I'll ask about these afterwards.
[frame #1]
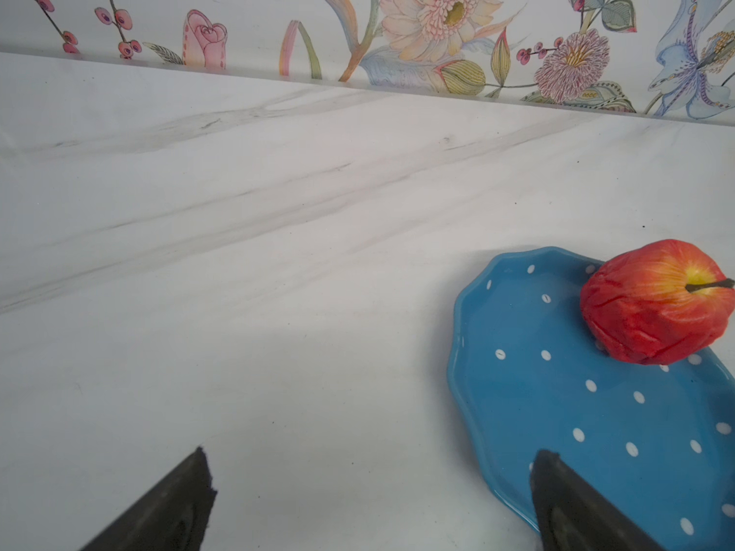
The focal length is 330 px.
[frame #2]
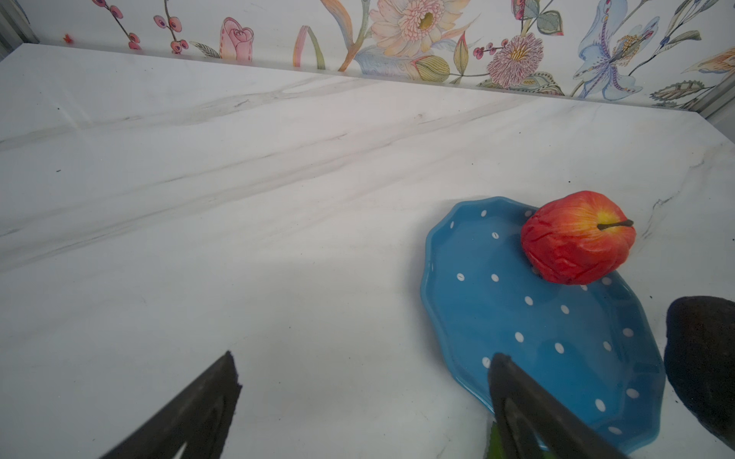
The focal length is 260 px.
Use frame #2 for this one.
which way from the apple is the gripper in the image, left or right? left
